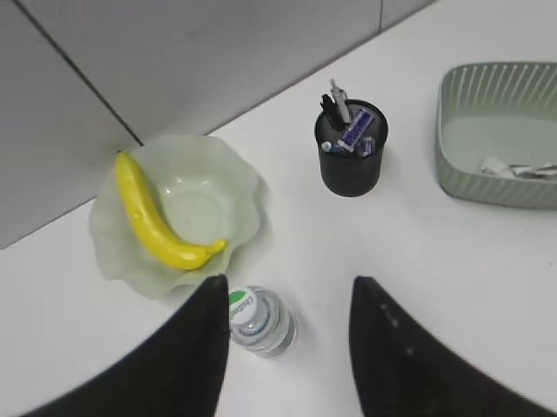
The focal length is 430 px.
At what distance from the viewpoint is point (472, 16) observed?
0.67 m

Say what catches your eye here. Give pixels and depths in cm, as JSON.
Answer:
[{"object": "bottle", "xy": [258, 321], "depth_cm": 36.8}, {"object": "waste paper", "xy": [513, 168], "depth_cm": 54.8}, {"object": "blue-wrapped eraser", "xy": [356, 130], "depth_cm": 50.5}]

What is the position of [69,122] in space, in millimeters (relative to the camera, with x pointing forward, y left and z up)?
(488, 237, 78)

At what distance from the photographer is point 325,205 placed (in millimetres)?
567

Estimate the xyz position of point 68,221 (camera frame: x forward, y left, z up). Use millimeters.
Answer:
(611, 298, -42)

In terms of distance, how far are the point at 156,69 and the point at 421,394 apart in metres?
0.49

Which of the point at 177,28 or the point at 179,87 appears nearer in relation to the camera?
the point at 177,28

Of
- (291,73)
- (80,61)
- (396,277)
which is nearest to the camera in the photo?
(80,61)

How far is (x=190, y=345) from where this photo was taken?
0.08 meters

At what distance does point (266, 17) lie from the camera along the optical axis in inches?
20.48

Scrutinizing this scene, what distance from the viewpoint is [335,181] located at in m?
0.54

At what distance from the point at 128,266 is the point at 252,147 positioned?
0.771 ft

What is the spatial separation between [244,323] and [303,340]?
171mm

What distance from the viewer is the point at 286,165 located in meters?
0.60

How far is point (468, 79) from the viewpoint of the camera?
525mm

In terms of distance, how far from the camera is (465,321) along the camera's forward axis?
0.48 meters

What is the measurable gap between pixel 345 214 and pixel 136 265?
0.27 meters

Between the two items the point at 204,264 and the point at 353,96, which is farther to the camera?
the point at 353,96
